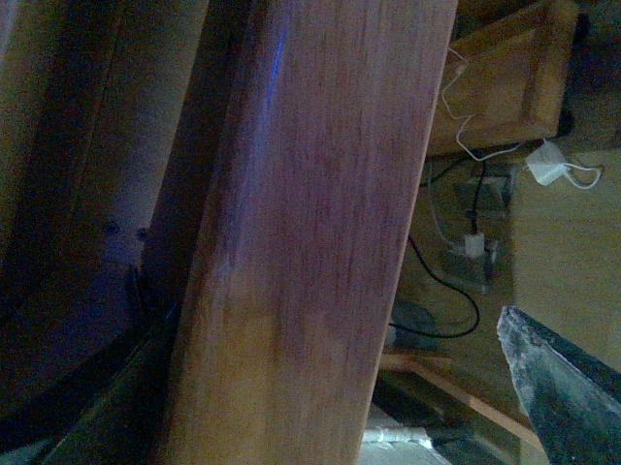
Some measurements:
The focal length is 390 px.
Prompt: At what distance from the camera does the wooden desk leg at x=301, y=232 appear in cm? Return JSON.
Response: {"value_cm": 7.5}

Prompt: The point at x=201, y=378 is how far from the wooden desk leg at x=301, y=232 in cm? Return JSON.
Response: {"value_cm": 3.3}

Prompt: Does the gap between the lens and the point at x=373, y=159 exceed 4cm? Return JSON.
Response: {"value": true}

Prompt: Find the distance between the point at x=237, y=294 and the camera. Measure in cm. Return JSON.
Response: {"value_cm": 7.2}

Prompt: From the camera's point of view, is the point at x=473, y=100 more than 40cm away? Return JSON.
Response: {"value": true}

